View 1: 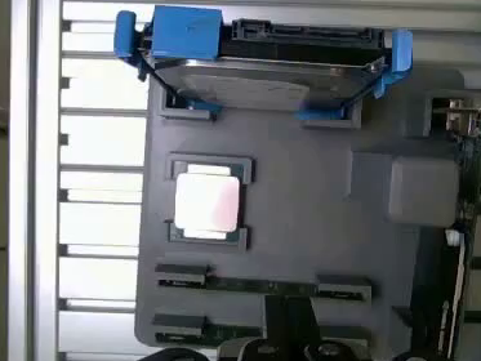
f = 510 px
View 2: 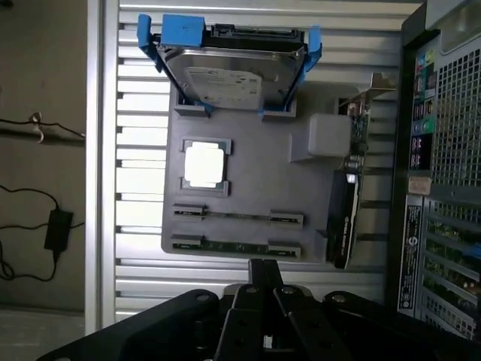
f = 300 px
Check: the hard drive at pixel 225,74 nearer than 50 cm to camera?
Yes
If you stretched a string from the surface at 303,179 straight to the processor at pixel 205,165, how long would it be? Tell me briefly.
Estimated: 11.3 cm.
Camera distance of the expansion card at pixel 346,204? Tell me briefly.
I'd estimate 27.0 cm.
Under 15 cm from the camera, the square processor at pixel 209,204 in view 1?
No
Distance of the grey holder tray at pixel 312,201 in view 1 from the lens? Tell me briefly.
The grey holder tray at pixel 312,201 in view 1 sits about 35.1 cm away.
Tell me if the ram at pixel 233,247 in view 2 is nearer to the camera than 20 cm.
No
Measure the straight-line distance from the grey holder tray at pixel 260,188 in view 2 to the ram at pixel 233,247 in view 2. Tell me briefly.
I get 7.5 cm.
